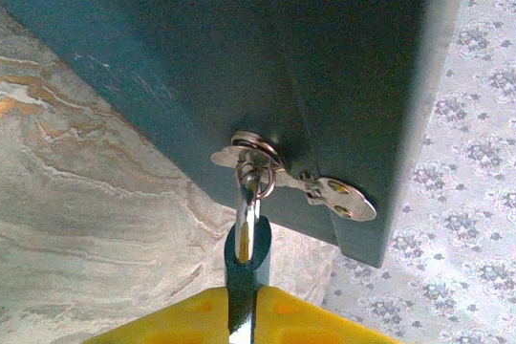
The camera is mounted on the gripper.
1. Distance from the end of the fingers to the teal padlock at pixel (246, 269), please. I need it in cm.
Looks like 1.5 cm.
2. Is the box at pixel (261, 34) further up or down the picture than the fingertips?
The box at pixel (261, 34) is further up in the picture.
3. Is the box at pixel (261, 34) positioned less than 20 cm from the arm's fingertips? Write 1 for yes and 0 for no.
1
